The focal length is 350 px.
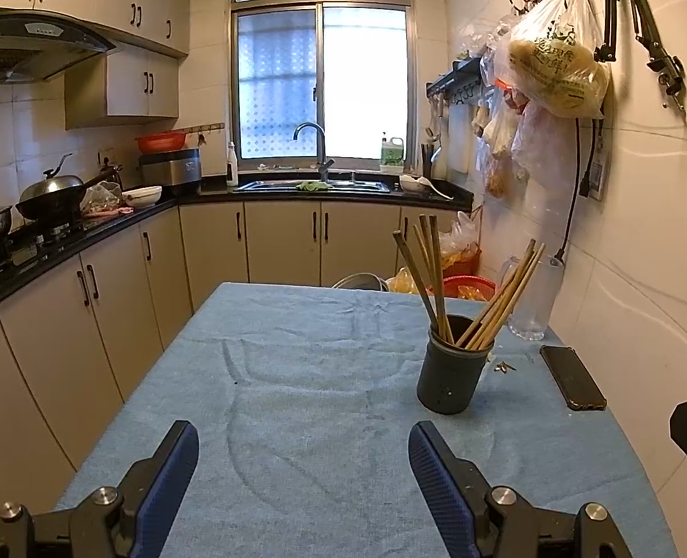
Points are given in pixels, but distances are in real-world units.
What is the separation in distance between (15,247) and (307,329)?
116.8 cm

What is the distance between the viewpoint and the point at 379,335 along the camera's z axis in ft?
1.821

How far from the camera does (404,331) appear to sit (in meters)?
0.573

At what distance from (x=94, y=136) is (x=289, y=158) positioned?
3.923ft

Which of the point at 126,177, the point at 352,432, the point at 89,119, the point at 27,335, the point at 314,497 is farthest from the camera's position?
the point at 126,177

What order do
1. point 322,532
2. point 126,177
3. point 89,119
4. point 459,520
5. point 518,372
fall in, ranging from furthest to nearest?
point 126,177 > point 89,119 > point 518,372 > point 322,532 > point 459,520

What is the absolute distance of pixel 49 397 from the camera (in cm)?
72.6

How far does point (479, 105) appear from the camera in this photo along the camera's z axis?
1.298 m

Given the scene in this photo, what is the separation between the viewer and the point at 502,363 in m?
0.499

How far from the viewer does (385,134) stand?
2.008 m

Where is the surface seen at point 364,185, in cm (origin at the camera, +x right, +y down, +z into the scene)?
(12.5, -51.8, 189.5)

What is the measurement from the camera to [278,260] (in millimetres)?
1674

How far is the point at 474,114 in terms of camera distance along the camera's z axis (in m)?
1.378

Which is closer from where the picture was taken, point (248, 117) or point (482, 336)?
point (482, 336)

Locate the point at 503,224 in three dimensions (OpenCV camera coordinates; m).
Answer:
(0.583, -0.214, 1.177)

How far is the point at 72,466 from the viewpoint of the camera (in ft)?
2.528

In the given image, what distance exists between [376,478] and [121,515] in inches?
11.74

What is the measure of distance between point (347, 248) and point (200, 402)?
51.50 inches

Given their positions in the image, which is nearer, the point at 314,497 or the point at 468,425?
the point at 314,497

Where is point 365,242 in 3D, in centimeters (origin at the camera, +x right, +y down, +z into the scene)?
(10.3, -16.9, 162.3)

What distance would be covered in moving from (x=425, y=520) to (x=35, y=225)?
153.3 cm

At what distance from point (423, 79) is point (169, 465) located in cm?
226.2
